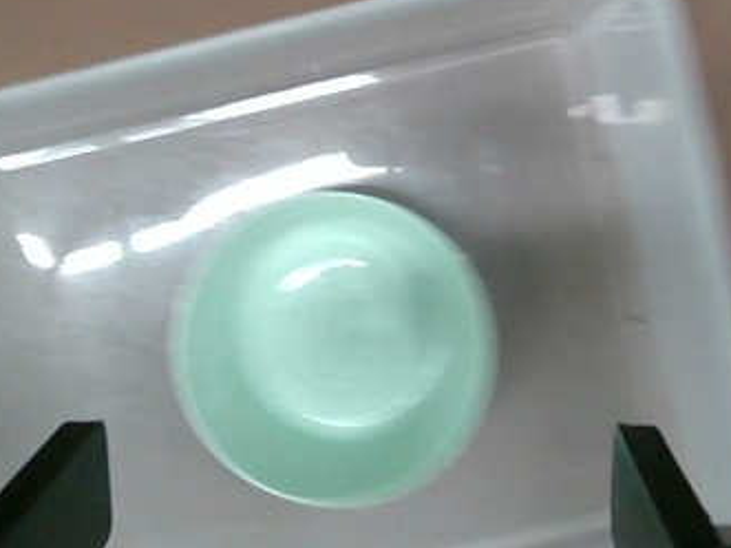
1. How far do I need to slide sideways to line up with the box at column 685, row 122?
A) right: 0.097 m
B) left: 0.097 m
A) right: 0.097 m
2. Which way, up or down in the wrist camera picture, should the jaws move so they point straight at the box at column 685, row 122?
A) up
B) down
A) up
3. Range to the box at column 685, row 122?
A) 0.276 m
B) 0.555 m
A) 0.276 m
